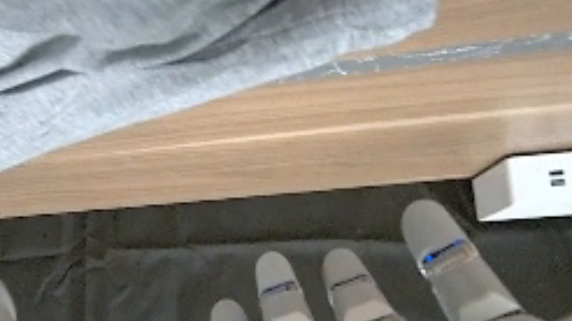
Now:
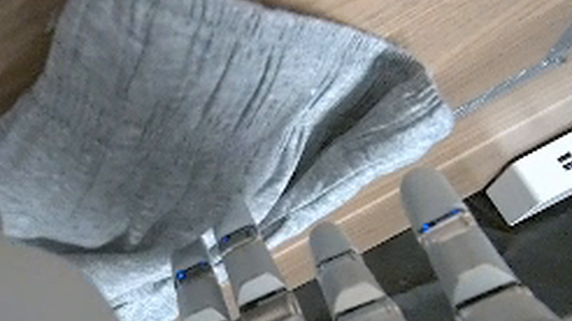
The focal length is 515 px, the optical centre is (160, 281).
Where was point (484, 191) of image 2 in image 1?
[471, 180]
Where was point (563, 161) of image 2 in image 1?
[553, 176]
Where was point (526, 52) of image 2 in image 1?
[559, 9]
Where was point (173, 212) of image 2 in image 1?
out of view
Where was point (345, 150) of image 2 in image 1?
out of view
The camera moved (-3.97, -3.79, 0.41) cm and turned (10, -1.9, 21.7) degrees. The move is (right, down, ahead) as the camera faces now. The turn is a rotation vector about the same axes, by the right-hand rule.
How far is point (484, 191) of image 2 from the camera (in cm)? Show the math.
Same point in image 1: (471, 180)
Lens distortion: small, but non-square pixels can throw off triangulation
Depth ≈ 56.1 cm
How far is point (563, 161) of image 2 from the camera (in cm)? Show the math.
Same point in image 1: (553, 176)
Lens distortion: small, but non-square pixels can throw off triangulation
Depth ≈ 48.7 cm
